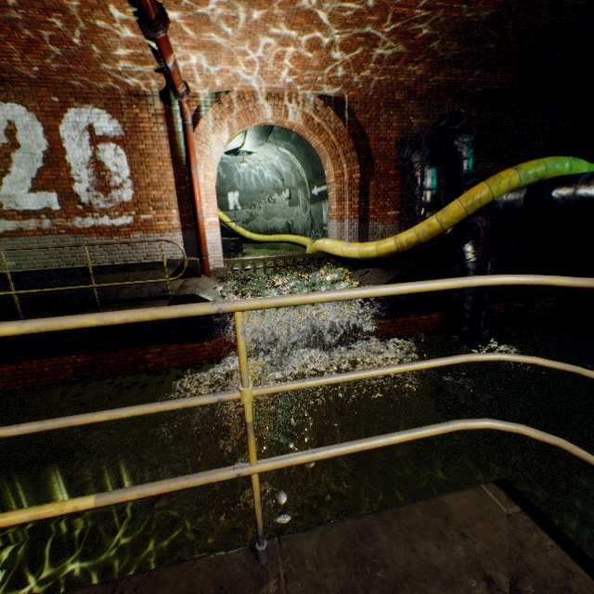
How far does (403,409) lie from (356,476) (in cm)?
199

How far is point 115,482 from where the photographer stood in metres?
6.37

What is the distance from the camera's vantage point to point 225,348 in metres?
6.16

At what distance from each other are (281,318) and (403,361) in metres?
3.22

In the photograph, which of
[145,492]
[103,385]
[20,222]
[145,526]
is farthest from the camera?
[20,222]

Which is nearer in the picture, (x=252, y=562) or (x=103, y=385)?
(x=252, y=562)

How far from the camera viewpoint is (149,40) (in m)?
5.28

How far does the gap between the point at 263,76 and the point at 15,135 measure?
5.45 m

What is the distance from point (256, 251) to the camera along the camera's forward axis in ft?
51.8

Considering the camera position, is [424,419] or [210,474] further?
[424,419]

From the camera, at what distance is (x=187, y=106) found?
6539mm

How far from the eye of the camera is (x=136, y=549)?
5992mm

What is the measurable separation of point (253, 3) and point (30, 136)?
553cm

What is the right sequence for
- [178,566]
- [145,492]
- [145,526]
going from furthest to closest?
1. [145,526]
2. [178,566]
3. [145,492]

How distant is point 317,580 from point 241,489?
21.4 ft

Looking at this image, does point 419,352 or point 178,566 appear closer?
point 178,566

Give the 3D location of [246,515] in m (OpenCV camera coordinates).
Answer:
(-1.11, 4.81, 6.53)

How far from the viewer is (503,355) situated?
4.62 feet

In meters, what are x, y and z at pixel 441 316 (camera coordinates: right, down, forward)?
(3.47, 0.46, 7.13)

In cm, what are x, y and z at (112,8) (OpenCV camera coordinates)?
(-279, -437, 450)

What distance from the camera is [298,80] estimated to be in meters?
6.73

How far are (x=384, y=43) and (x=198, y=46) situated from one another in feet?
11.6

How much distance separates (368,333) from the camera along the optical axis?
682cm
